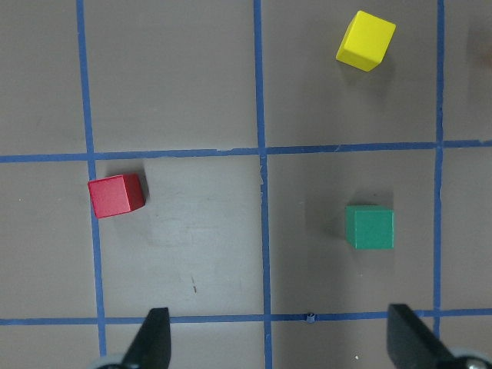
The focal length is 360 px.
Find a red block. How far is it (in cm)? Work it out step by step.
Location: (117, 195)
Edges: (92, 200), (140, 189)
Apparent span = sqrt((140 - 92)^2 + (200 - 189)^2) = 49 px
Actual span ≈ 6.5 cm
Distance from the camera = focal length * actual span / apparent span = 360 * 6.5 / 49 = 47.8 cm
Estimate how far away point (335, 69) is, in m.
0.48
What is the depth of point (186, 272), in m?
0.51
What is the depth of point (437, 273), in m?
0.50
